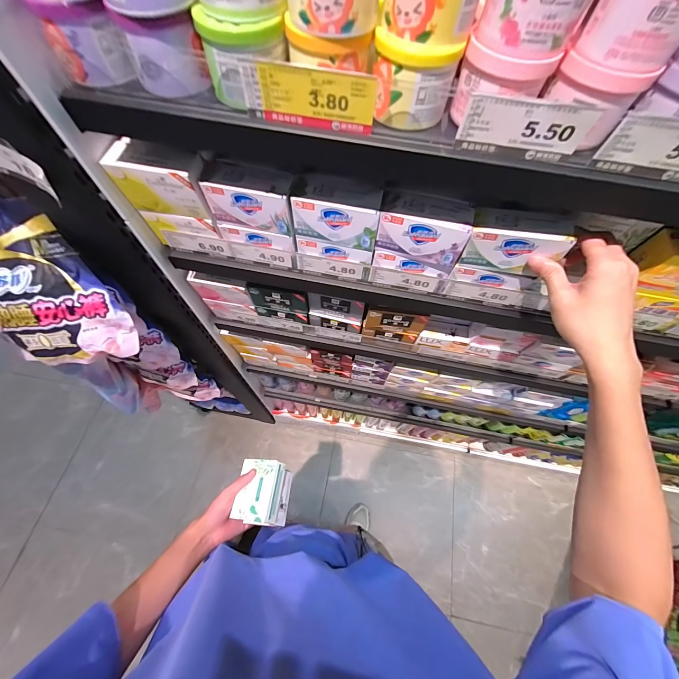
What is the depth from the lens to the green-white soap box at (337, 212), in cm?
35.8
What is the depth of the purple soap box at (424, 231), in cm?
35.1
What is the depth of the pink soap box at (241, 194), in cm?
36.3
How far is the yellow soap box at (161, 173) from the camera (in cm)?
35.2
